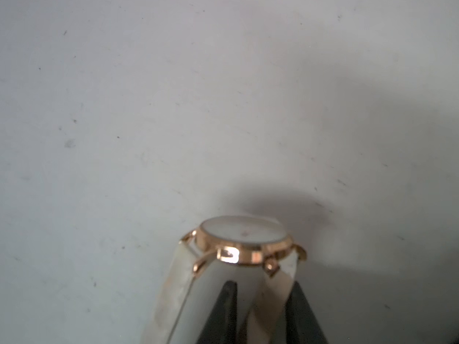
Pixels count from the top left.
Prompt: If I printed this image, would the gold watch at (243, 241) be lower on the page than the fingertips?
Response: No.

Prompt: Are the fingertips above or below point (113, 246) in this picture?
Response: Below.

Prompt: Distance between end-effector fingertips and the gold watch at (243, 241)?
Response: 2.5 centimeters.

